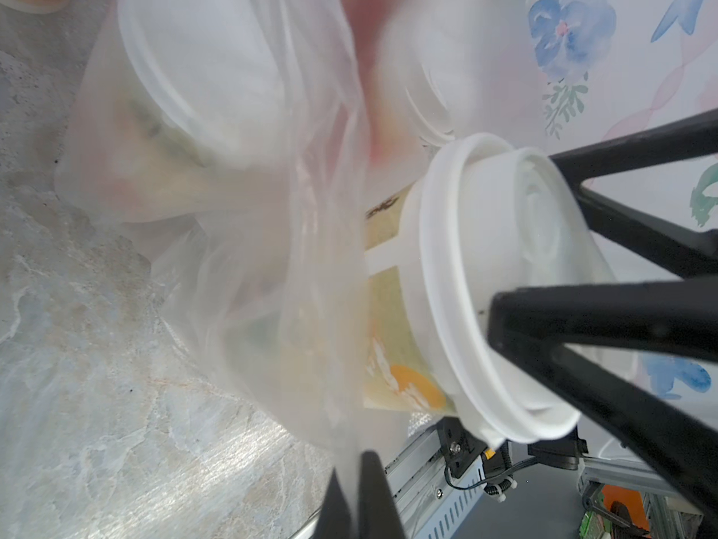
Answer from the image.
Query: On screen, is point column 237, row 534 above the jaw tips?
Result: no
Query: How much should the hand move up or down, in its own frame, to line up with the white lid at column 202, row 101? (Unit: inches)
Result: up by 2.8 in
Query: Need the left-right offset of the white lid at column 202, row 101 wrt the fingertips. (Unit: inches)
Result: left by 2.0 in
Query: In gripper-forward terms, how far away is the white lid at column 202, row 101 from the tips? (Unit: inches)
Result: 2.7 in
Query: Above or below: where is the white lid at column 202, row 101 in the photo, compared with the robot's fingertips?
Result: above
